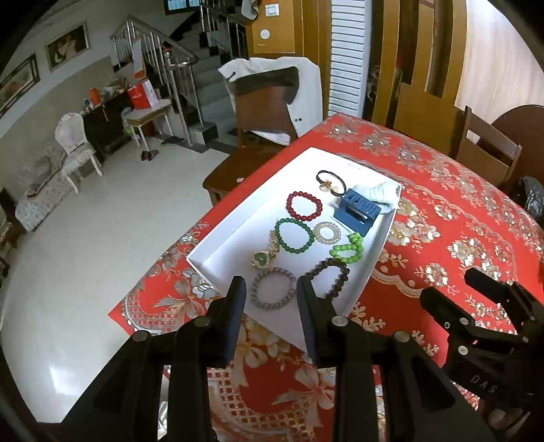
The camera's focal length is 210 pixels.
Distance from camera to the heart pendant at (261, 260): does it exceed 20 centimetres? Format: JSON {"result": true}
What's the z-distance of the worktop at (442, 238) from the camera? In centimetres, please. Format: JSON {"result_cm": 30.0}
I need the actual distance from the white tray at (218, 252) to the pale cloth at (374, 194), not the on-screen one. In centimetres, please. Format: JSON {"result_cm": 26.6}
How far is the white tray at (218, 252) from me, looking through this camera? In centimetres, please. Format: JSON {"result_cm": 30.9}
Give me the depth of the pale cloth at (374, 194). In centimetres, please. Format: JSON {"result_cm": 31.1}
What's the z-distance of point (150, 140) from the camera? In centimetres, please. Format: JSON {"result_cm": 237.5}
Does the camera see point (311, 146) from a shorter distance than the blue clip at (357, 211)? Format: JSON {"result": false}
